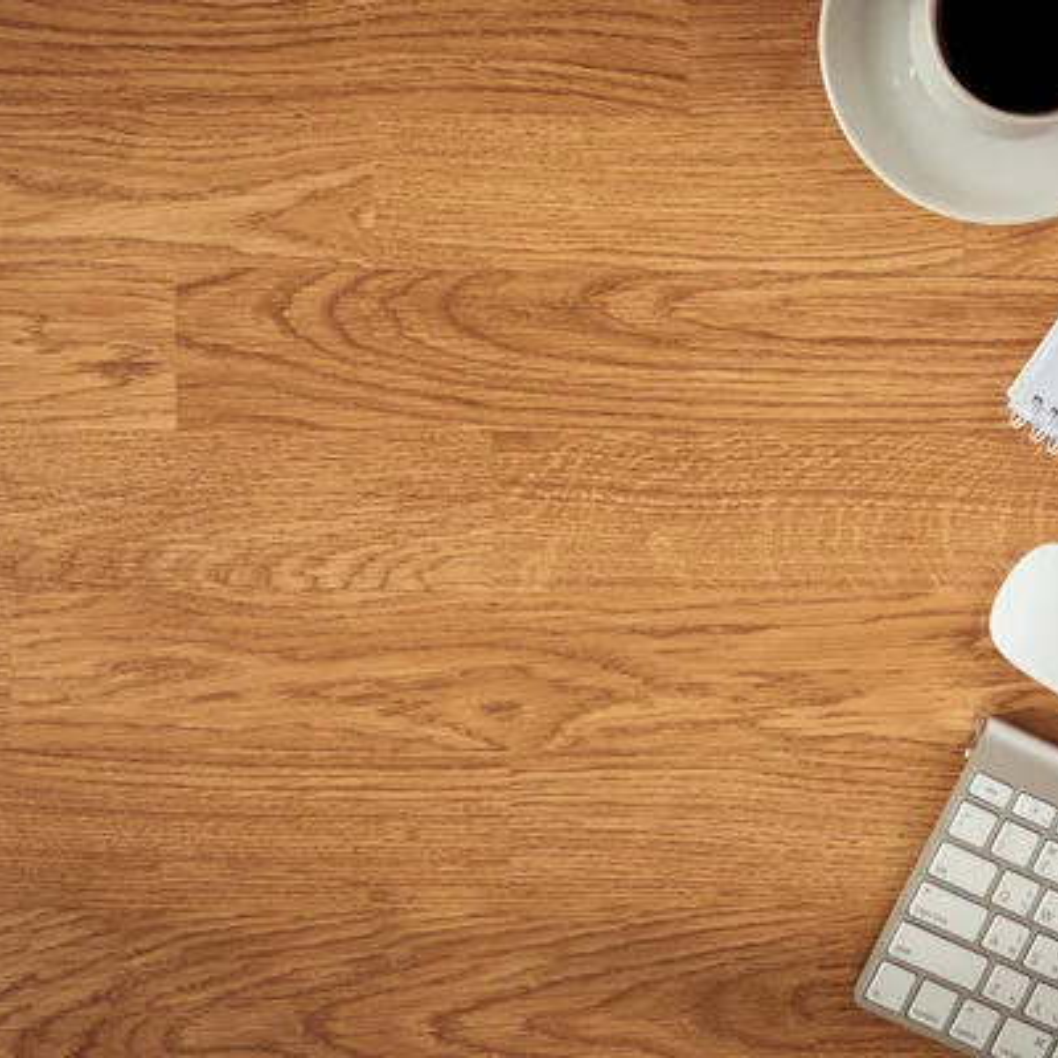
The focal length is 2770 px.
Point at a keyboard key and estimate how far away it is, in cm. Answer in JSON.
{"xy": [937, 956], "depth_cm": 114.8}
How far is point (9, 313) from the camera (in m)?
1.140
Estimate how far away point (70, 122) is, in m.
1.131
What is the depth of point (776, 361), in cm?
113.7
